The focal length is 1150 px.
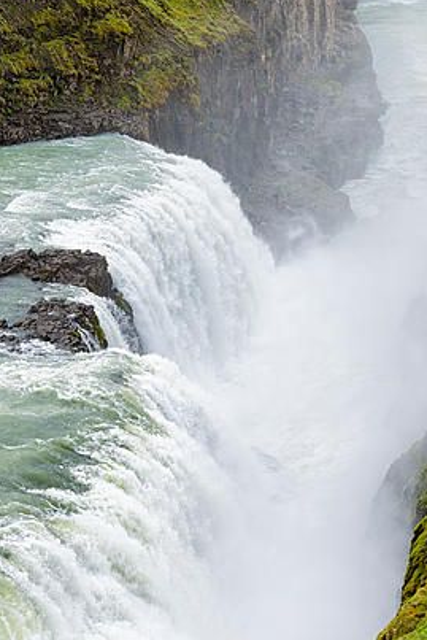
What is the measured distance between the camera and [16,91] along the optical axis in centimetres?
7344

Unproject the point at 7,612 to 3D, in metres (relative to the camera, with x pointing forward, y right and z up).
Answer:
(31.48, -5.68, -8.02)

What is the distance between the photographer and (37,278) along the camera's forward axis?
52334 mm

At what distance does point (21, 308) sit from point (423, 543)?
66.8 ft

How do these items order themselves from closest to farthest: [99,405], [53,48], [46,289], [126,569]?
1. [126,569]
2. [99,405]
3. [46,289]
4. [53,48]

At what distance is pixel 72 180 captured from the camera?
66552 millimetres

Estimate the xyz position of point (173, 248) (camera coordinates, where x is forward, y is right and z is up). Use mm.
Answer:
(64792, -2191, 3942)

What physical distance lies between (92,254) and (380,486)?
17117 millimetres

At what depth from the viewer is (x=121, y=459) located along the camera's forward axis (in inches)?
1611

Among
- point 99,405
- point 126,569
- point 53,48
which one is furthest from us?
point 53,48

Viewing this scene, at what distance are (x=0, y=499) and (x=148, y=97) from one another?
4853cm

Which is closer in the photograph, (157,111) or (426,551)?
(426,551)

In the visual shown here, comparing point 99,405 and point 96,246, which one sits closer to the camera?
point 99,405

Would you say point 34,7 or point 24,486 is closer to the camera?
point 24,486

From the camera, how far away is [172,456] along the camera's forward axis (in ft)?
144

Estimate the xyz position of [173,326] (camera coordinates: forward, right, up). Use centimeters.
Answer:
(6191, -211, -35)

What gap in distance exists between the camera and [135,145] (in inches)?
2961

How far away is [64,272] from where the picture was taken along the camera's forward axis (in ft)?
171

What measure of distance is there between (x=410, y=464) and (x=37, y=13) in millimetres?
43029

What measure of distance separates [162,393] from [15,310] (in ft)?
25.1

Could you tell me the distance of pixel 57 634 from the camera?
32421 mm

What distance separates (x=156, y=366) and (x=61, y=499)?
13.2 m

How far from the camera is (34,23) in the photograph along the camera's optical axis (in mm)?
76619
